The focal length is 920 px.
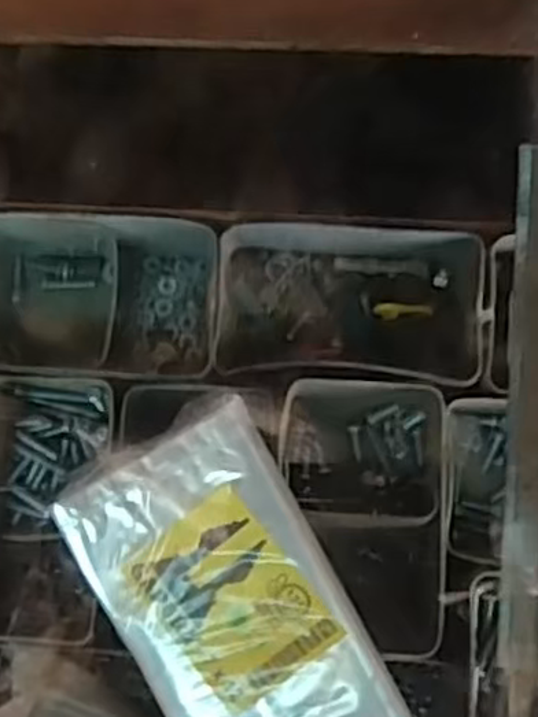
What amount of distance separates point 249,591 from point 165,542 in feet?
0.106

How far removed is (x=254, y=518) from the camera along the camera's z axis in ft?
0.984

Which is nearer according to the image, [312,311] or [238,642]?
[238,642]

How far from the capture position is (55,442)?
1.134ft

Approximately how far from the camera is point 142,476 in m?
0.305

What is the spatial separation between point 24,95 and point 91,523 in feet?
3.707

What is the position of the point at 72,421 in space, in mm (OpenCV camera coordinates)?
(-76, 25, 350)

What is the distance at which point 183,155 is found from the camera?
1.283m

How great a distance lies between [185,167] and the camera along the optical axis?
4.234 feet

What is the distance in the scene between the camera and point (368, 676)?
296 mm

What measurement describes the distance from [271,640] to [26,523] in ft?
0.352

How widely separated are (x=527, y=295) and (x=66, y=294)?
0.231m

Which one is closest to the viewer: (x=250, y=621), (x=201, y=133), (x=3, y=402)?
(x=250, y=621)

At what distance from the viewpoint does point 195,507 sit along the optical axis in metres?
0.302

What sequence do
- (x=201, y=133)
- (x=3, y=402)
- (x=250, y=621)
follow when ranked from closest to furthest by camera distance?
1. (x=250, y=621)
2. (x=3, y=402)
3. (x=201, y=133)

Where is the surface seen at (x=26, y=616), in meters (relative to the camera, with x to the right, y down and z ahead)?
(-0.090, 0.096, 0.333)

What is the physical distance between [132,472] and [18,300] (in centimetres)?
10.9

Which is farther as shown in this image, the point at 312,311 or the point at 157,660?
the point at 312,311

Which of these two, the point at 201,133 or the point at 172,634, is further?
the point at 201,133

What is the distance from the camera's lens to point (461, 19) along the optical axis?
22.7 centimetres

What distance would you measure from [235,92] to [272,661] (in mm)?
1071

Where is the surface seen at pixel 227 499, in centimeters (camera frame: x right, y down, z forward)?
(-1.4, 4.7, 30.0)

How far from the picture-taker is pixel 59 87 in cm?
132.5
